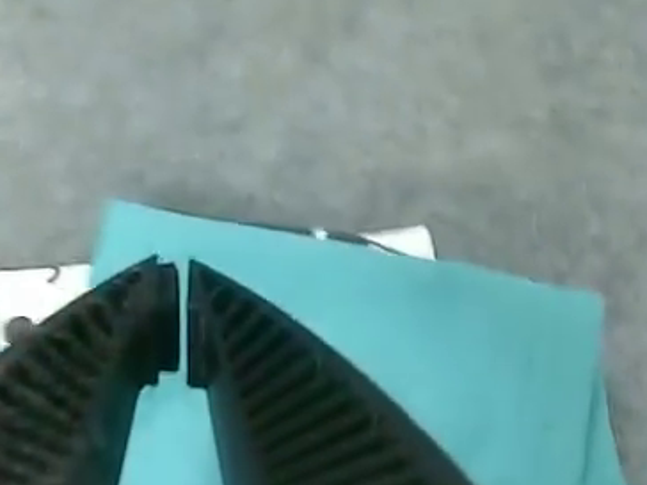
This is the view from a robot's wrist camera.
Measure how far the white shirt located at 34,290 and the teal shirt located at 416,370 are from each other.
13 cm
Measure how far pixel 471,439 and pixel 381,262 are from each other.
6 cm
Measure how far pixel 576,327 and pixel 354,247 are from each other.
8 cm
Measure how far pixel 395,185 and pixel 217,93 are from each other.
8 cm
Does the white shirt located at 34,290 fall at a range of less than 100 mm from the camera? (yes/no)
no
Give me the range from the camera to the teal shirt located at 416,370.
27 cm
